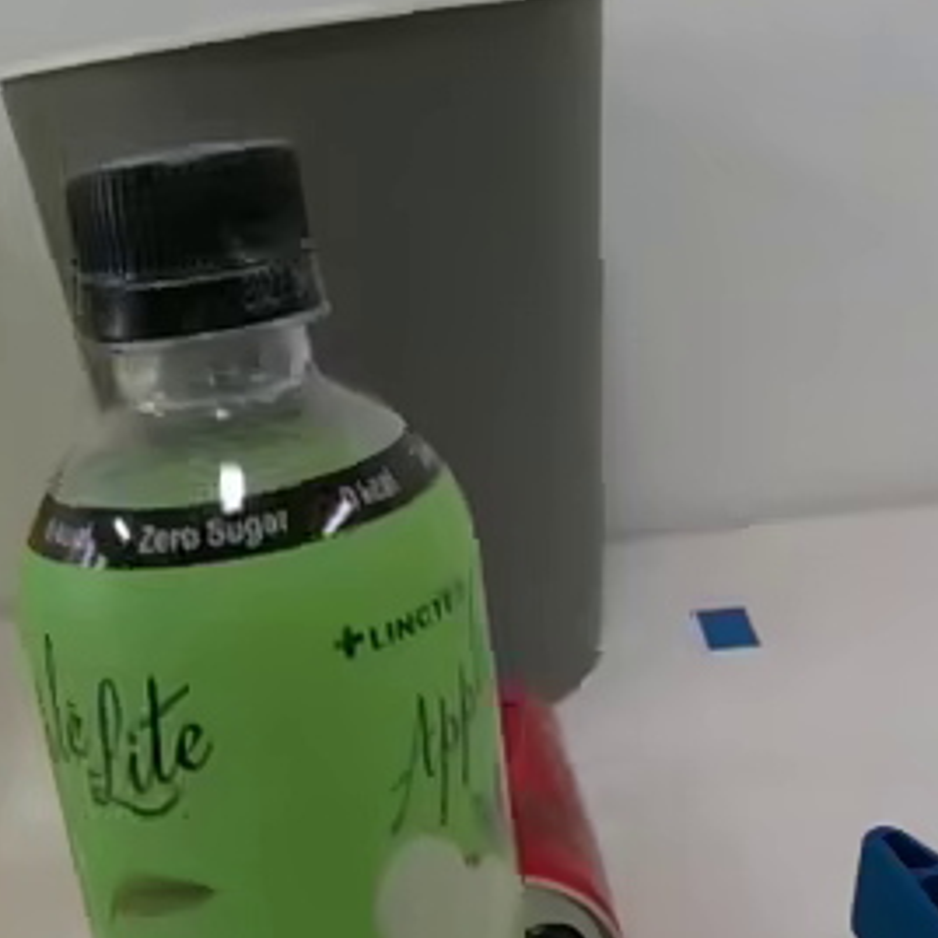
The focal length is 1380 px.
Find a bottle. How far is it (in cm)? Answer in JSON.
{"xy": [260, 666], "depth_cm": 16.2}
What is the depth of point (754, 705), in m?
0.449
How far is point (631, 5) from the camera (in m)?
0.537
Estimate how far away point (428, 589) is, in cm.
17.1
